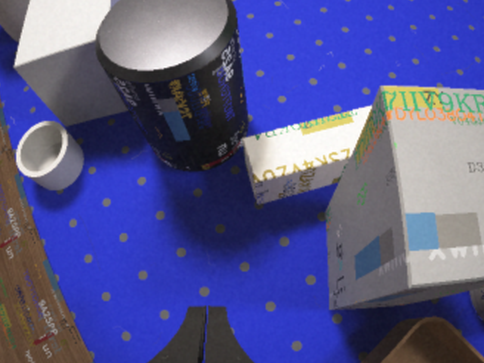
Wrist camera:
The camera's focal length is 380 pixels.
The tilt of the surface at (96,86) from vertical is 0°.
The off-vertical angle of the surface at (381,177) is 0°.
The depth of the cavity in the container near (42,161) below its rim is 1.0 inches.
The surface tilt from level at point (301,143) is 0°.
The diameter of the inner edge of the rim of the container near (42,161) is 1.5 inches.
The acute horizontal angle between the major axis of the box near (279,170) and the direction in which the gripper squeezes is 13°.
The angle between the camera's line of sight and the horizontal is 68°.
